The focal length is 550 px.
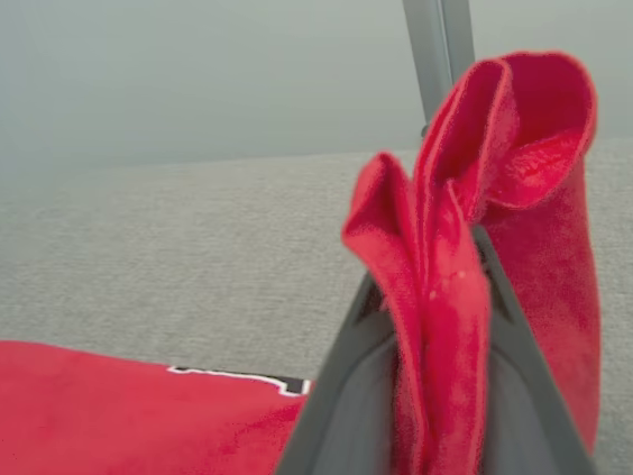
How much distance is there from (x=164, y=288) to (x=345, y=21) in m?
0.429

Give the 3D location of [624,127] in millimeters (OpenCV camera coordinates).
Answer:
(357, -128, 596)

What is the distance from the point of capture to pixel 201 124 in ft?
2.598

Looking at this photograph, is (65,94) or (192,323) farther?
(65,94)

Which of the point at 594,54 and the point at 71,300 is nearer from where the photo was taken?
the point at 71,300

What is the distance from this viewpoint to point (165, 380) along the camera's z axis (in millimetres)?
249

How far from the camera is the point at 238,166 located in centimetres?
42.5

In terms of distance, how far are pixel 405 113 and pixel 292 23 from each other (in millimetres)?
172

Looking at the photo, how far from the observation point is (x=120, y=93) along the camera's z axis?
2.645 feet

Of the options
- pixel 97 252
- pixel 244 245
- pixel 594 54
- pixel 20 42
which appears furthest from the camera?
pixel 20 42

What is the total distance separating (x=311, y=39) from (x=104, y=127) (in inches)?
14.52

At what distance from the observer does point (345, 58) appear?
2.150 ft

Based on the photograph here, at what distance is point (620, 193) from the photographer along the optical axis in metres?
0.276

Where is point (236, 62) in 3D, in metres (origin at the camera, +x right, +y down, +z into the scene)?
(-0.101, -0.222, 0.709)

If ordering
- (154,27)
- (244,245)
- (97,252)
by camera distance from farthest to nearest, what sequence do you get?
(154,27) > (97,252) > (244,245)

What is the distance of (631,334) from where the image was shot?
0.206m

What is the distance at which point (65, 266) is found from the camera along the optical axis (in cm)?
36.1

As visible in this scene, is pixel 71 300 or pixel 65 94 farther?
pixel 65 94

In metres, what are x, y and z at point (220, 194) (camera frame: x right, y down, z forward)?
(-0.064, -0.030, 0.391)

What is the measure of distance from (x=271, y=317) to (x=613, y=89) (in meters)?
0.503

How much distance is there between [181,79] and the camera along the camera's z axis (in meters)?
0.755

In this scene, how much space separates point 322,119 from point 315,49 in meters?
0.094

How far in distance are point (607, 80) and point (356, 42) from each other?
0.291m
